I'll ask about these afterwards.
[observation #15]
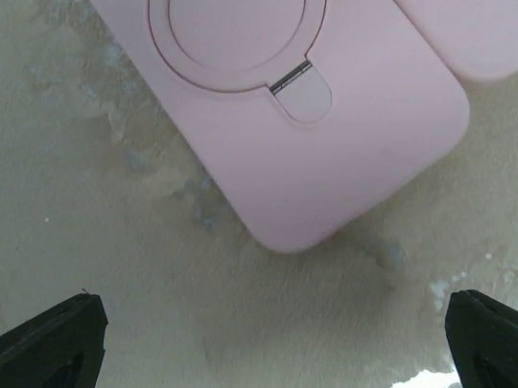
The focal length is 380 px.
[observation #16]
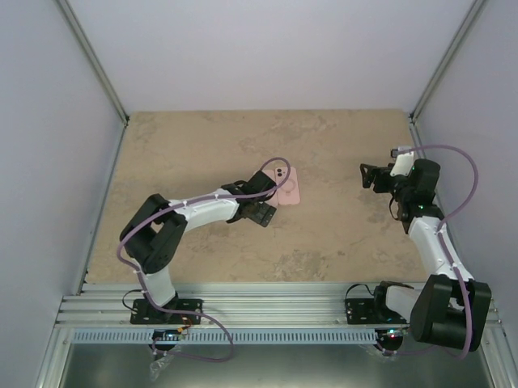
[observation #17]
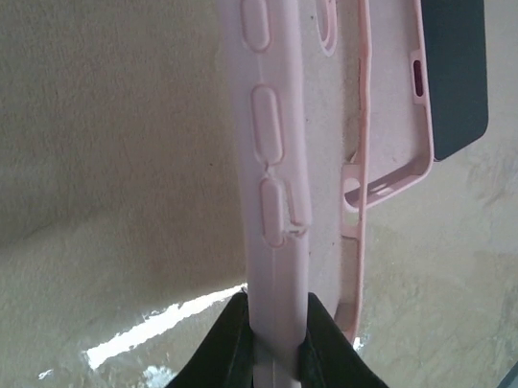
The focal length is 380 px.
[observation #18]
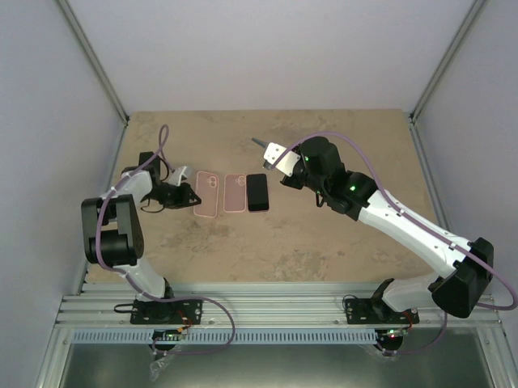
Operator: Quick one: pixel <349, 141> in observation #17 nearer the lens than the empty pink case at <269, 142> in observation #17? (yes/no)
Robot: No.
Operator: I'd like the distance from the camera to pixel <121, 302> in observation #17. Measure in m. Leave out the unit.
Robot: 0.131
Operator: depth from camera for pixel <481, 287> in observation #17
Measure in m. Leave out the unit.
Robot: 0.286
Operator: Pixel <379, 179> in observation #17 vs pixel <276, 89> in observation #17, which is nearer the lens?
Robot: pixel <276, 89> in observation #17
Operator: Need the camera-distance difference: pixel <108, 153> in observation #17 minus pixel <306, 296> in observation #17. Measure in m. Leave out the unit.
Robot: 0.052
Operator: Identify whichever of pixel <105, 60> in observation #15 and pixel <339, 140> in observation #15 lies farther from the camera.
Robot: pixel <105, 60> in observation #15
